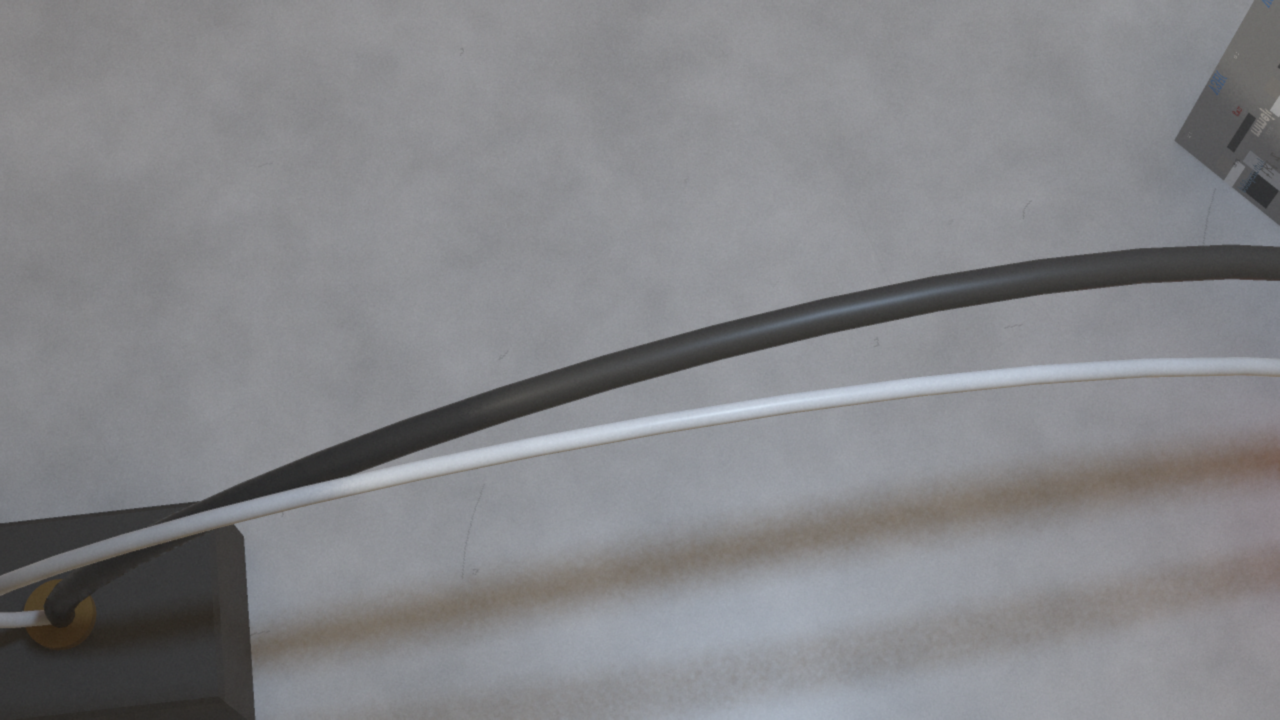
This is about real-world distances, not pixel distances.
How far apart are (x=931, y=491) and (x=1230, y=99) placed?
181 millimetres

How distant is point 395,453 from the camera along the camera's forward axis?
0.60 m

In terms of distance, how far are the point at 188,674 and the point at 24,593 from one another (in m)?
0.06

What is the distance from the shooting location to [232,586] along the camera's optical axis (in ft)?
2.58

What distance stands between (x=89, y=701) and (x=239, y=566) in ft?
0.27

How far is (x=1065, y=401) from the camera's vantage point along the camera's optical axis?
0.84 meters

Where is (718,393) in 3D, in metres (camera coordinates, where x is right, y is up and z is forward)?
(0.030, -0.013, 0.842)

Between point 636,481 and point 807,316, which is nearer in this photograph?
point 807,316

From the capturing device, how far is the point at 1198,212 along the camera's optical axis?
862 mm

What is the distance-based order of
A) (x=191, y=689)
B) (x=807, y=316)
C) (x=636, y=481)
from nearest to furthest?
(x=807, y=316) < (x=191, y=689) < (x=636, y=481)

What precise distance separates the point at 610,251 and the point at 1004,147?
0.16 meters

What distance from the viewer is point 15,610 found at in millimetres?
756

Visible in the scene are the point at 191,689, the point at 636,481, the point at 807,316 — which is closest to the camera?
the point at 807,316

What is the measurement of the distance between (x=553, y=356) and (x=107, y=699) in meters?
0.21

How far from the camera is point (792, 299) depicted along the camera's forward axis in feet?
2.80

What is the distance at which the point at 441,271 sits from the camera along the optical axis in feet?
2.81

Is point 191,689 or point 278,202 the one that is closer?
point 191,689

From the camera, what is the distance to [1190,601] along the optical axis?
2.681 ft

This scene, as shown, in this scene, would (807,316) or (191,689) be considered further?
(191,689)

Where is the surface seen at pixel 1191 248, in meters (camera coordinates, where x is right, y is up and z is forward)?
(0.147, 0.030, 0.594)

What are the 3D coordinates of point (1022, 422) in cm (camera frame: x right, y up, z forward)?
(14.4, -2.4, 83.8)

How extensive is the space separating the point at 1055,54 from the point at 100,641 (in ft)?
1.41

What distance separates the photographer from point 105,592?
0.76 m
